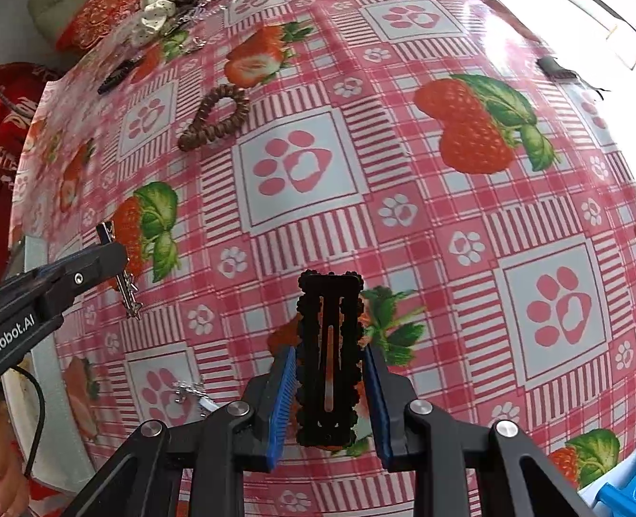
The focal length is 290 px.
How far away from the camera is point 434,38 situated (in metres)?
0.17

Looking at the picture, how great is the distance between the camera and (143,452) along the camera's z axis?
2.03 inches

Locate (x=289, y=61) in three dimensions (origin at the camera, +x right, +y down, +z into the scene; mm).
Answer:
(-23, -154, 189)

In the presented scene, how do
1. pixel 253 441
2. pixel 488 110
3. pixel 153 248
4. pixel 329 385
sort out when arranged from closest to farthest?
pixel 253 441
pixel 329 385
pixel 488 110
pixel 153 248

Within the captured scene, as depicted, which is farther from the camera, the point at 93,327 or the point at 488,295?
the point at 93,327

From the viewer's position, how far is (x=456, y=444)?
0.177ft

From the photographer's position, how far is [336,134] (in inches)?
6.55

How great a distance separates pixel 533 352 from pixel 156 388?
238mm

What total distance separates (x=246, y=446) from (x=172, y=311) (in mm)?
136

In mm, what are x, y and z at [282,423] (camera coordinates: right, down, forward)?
(-11, 49, 77)

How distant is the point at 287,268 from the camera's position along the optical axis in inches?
6.19

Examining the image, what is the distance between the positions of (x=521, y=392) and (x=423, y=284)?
0.272 feet

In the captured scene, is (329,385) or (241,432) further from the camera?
(329,385)

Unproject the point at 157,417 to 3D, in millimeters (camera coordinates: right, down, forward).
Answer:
(-117, 112, 165)

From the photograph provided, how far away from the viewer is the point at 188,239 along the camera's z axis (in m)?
0.18

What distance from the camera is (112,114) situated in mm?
246

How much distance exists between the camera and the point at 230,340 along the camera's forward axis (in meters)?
0.16

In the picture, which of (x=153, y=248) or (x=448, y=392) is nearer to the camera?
(x=448, y=392)

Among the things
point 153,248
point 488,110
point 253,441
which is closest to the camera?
point 253,441

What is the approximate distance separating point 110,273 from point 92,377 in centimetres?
14.0

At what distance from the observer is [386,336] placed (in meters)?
0.14

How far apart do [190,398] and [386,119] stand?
212 millimetres

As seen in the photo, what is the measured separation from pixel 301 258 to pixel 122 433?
0.700 feet
